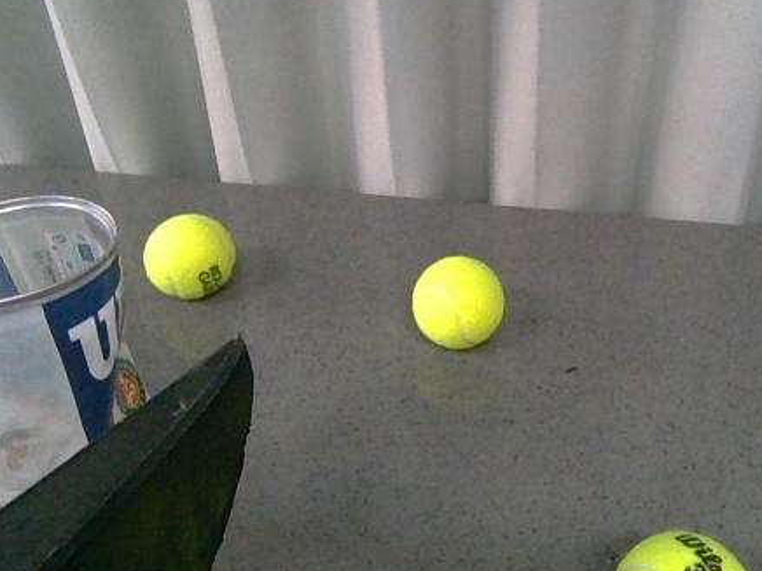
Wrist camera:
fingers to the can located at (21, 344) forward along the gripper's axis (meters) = 0.113
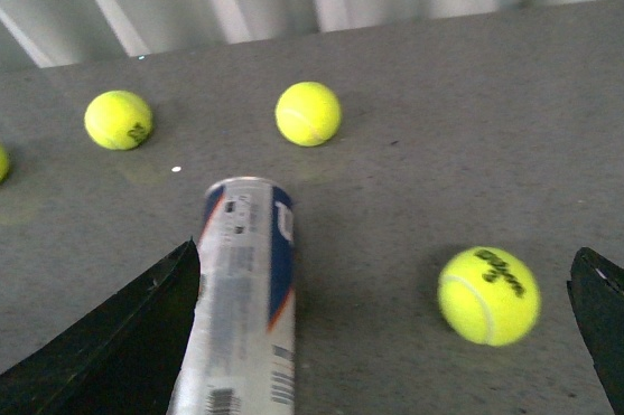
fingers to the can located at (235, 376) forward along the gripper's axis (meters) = 0.095
